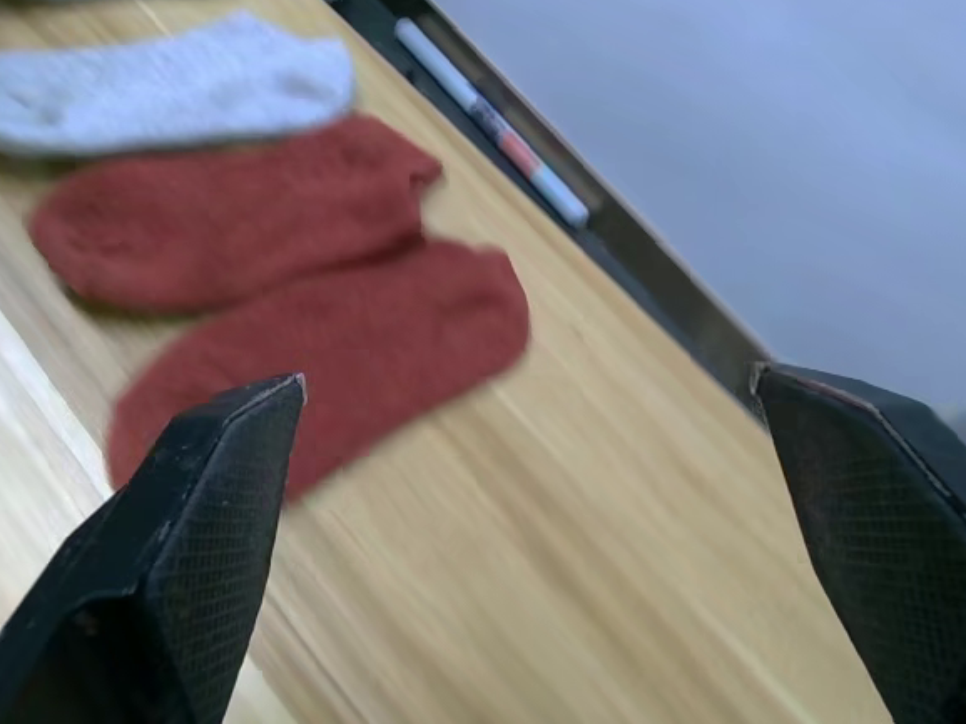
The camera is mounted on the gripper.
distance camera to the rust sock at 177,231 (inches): 12
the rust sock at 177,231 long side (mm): 180
